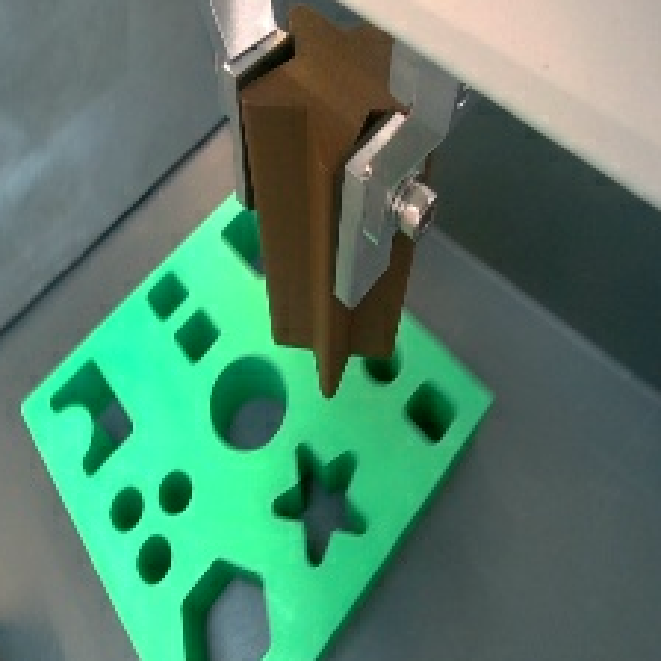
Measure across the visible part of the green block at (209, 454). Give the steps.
True span ≈ 23.6 cm
Edge pixels: (72, 356), (375, 572)
Apparent span = √((375 − 72)² + (572 − 356)²) = 372 px
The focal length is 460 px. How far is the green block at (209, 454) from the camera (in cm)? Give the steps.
Distance from the camera = focal length × true span ÷ apparent span = 460 × 23.6 ÷ 372 = 29.2 cm
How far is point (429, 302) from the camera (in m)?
0.377
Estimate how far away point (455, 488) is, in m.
0.316
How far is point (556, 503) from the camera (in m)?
0.304
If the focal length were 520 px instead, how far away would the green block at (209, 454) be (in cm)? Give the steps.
Distance from the camera = focal length × true span ÷ apparent span = 520 × 23.6 ÷ 372 = 33.0 cm
